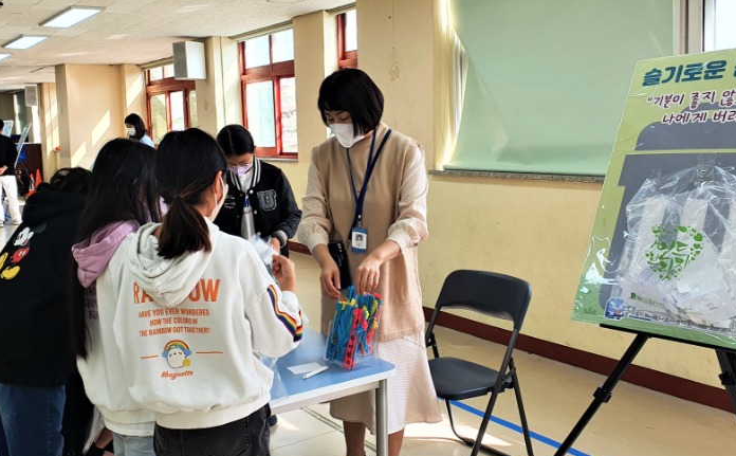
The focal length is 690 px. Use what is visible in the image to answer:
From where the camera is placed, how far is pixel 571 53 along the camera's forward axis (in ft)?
12.6

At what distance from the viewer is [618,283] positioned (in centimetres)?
196

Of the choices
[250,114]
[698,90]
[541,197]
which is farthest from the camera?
[250,114]

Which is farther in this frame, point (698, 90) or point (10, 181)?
point (10, 181)

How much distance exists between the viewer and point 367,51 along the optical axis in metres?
5.31

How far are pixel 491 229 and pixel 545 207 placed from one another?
475mm

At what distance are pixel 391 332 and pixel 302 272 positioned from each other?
4574 millimetres

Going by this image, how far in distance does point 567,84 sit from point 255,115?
5.60 meters

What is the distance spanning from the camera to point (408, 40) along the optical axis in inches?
193

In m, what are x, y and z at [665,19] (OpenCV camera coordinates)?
(1.48, -1.03, 3.37)

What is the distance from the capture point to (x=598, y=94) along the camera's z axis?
373cm

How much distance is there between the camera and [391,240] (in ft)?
7.07

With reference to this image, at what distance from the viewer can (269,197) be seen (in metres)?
3.25

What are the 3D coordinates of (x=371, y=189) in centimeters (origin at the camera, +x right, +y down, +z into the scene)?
(1, -13, 229)

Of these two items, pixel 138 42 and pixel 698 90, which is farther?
pixel 138 42

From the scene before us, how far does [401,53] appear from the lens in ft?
16.4

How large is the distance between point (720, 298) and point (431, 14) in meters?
3.41

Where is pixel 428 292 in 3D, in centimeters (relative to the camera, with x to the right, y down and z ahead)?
(44, 47, 498)

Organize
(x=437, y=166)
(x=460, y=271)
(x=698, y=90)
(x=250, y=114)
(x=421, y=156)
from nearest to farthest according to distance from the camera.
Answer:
(x=698, y=90) < (x=421, y=156) < (x=460, y=271) < (x=437, y=166) < (x=250, y=114)

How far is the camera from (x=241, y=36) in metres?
8.61

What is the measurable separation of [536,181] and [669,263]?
7.32ft

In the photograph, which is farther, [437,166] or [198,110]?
[198,110]

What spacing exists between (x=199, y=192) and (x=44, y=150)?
15.8 m
